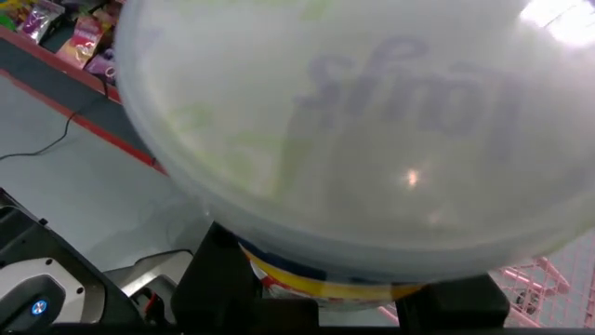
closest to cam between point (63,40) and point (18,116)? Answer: Point (63,40)
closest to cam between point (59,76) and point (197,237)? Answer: Point (197,237)
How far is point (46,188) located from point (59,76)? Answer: ~1.7 feet
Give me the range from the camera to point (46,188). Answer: ~4.2 feet
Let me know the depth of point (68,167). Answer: ~4.3 feet
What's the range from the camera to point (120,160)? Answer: ~4.3 feet
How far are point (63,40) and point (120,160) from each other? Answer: ~1.7 feet
